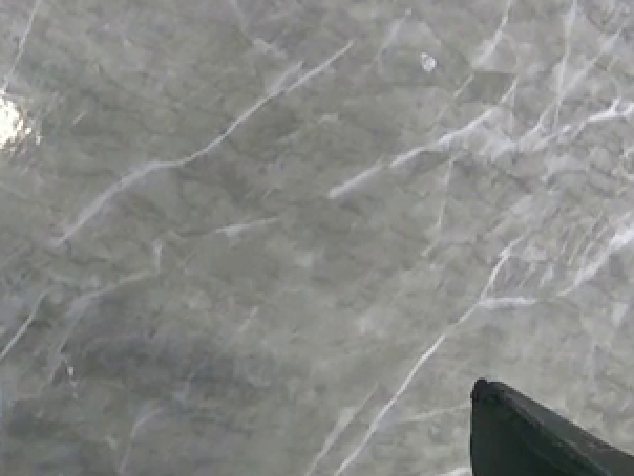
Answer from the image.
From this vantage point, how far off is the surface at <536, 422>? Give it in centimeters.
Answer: 11.9 centimeters
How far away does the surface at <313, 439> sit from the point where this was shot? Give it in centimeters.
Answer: 31.9 centimeters
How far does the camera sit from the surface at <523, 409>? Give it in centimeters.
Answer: 12.6 centimeters
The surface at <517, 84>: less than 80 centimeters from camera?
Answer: Yes
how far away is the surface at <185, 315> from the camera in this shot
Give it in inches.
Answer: 11.6 inches
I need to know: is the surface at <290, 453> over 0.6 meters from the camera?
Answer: No
